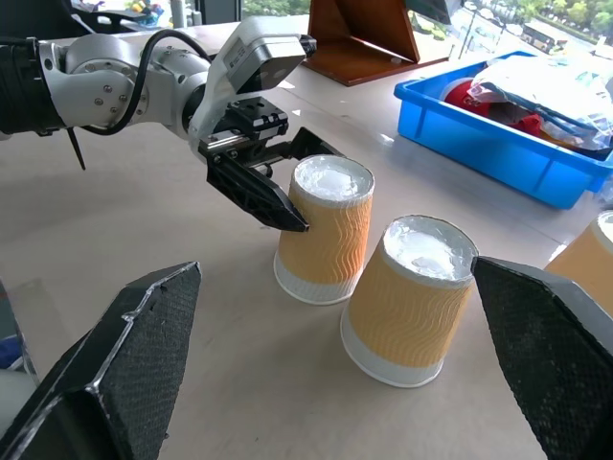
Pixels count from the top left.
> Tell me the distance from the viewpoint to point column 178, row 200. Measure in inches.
about 14 in
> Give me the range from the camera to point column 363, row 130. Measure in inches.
about 19 in
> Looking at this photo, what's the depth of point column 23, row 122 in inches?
about 10 in
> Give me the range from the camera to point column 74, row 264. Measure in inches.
about 11 in
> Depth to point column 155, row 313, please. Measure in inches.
about 3 in
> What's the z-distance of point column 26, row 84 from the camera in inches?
about 10 in
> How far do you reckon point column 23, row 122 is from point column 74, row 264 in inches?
about 4 in
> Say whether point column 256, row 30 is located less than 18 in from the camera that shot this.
yep
